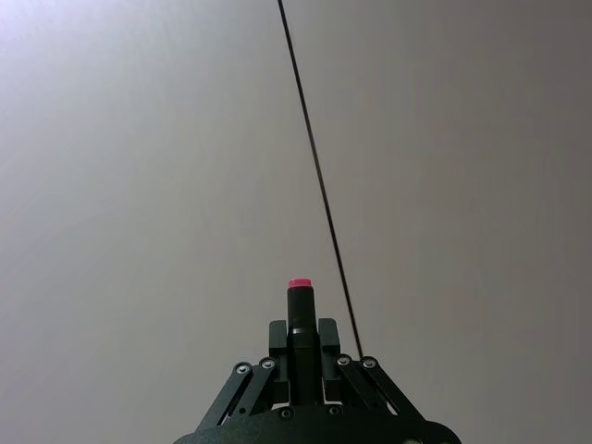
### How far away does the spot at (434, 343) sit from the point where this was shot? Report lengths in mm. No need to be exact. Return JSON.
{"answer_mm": 354}

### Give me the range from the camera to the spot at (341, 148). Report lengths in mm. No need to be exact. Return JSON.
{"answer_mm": 358}

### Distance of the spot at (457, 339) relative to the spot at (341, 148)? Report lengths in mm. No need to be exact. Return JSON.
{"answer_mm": 219}

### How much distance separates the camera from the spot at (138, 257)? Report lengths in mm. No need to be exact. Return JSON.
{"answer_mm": 359}

